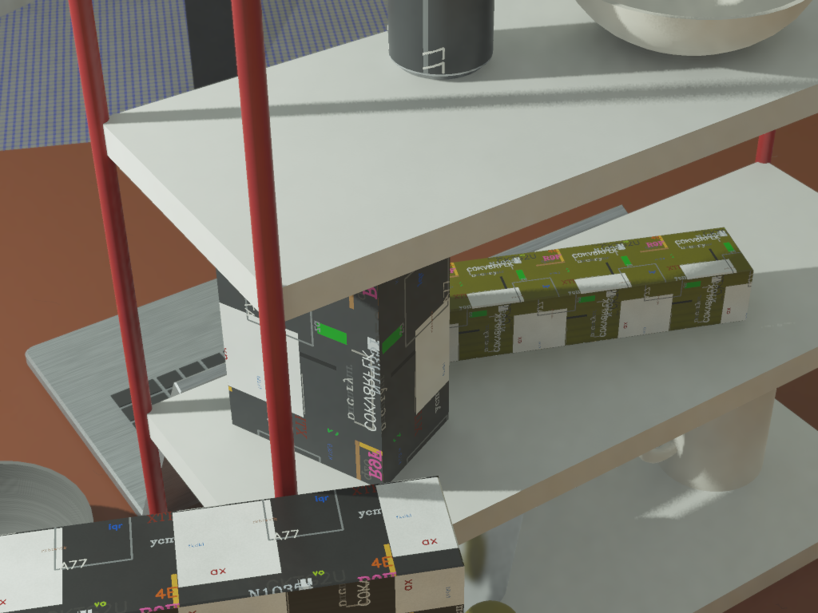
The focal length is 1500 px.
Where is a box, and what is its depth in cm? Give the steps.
Pixel: (596, 293)
Edge pixels: (591, 244), (604, 339)
Size in pixels = √((604 − 591)² + (339 − 244)²) = 96 px
Real size ≈ 5.7 cm
Distance from the camera = focal length × real size ÷ size in pixels = 1500 × 5.7 ÷ 96 = 89.1 cm
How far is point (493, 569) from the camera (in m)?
0.919
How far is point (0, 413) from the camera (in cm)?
113.2
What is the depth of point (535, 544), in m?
0.994
